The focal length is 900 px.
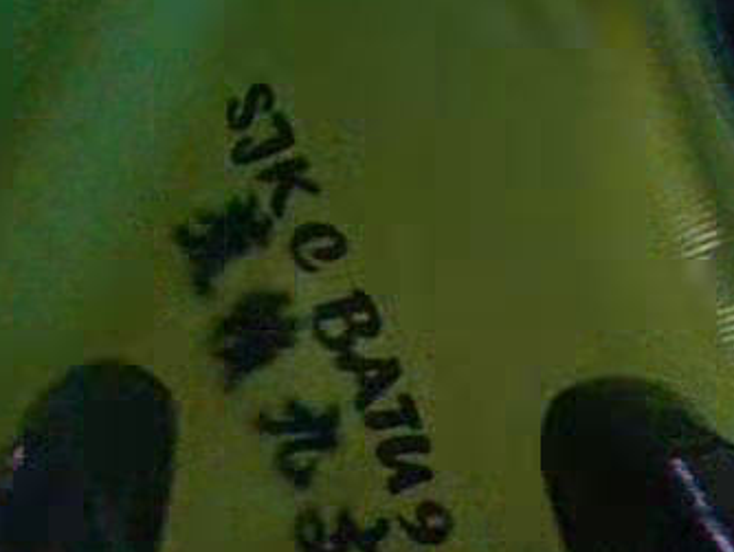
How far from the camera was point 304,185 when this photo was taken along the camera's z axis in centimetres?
18.7

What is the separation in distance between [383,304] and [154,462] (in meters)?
0.100

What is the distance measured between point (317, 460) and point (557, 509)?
3.64 inches

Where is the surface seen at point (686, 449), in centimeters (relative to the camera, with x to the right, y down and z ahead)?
(2.7, 1.5, 7.6)

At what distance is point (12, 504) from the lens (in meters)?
0.066

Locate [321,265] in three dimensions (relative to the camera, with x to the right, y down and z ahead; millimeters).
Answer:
(-10, -2, 185)

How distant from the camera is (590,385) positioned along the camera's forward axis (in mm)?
98

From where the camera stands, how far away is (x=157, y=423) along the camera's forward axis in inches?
3.51

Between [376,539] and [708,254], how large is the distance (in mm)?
83

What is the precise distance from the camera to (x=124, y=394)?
0.290 ft

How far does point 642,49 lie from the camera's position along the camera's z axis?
158 millimetres

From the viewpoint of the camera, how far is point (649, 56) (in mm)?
157

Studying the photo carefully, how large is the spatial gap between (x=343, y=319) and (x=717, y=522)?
0.391 ft

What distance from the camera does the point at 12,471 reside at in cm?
7.1

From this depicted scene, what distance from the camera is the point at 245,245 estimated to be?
0.624 ft

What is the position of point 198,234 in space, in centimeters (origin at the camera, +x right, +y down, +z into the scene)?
(-3.7, -0.9, 19.4)
